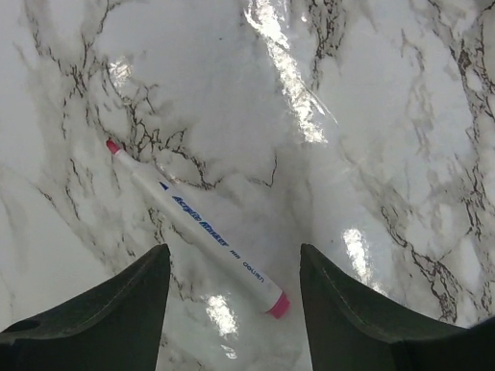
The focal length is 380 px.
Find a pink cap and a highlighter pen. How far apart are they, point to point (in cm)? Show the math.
Pink cap: pixel (282, 305), depth ≈ 17.2 cm
Highlighter pen: pixel (190, 223), depth ≈ 17.7 cm
Offset across the image ≈ 5.6 cm
Depth offset = 17.7 - 17.2 = 0.5 cm
Distance = √(offset across the image² + depth offset²) = √(5.6² + 0.5²) = 5.6 cm
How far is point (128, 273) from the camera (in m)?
0.112
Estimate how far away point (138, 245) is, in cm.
18.3
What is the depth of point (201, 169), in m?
0.176
